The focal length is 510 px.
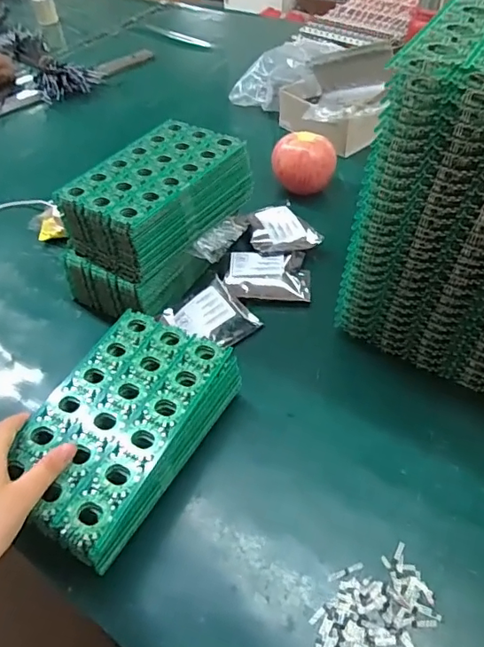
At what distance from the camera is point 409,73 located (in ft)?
1.09

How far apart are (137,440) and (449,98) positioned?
0.34 m

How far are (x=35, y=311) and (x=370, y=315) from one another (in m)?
0.39

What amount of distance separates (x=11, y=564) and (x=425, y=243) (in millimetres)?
716

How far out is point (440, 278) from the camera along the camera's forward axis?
44.9 cm

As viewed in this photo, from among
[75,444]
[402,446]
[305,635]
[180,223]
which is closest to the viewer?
[305,635]

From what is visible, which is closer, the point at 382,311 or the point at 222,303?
the point at 382,311

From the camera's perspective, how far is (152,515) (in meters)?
0.43

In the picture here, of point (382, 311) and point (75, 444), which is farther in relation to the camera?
point (382, 311)

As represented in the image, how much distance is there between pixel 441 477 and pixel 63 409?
33.7cm

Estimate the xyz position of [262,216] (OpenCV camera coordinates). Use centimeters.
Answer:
(2.8, -14.5, 68.5)

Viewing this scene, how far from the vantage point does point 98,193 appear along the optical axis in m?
0.55

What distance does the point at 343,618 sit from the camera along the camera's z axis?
0.39m

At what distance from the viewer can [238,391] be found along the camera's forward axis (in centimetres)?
50.6

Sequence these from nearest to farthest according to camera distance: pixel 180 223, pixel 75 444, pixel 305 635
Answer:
1. pixel 305 635
2. pixel 75 444
3. pixel 180 223

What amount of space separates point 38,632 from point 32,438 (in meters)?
0.51

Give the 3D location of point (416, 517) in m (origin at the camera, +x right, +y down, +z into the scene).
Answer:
(0.145, 0.161, 0.437)

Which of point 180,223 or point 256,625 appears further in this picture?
point 180,223

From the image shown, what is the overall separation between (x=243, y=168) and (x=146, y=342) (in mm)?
254

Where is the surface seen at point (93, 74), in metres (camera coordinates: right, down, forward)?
(-0.310, -0.521, 1.047)

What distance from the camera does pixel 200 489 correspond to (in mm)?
452

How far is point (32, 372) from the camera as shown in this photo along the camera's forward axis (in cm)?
56.5

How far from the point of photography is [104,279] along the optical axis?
564mm
